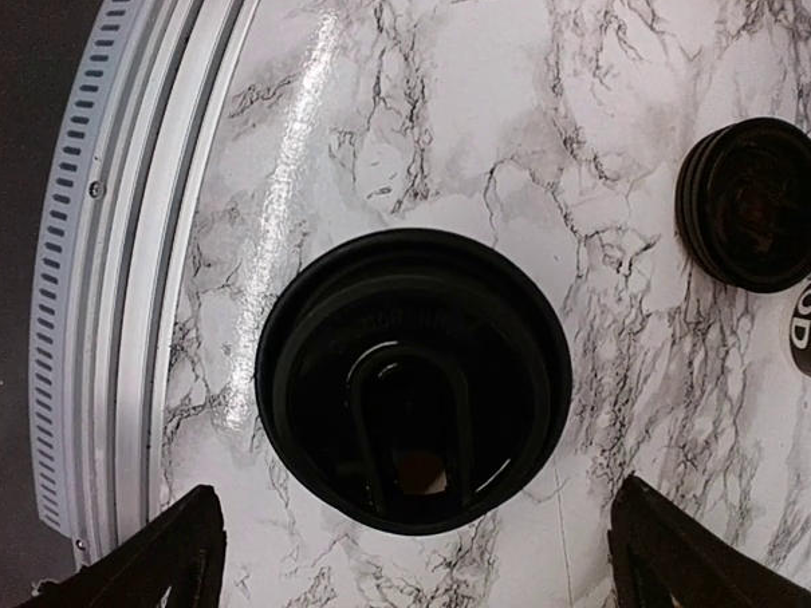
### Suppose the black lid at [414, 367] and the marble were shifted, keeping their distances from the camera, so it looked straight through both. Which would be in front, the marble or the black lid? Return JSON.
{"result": "the black lid"}

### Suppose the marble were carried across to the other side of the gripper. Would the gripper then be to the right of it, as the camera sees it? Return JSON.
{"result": "yes"}

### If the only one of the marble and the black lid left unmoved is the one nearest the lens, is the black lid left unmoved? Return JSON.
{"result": "yes"}

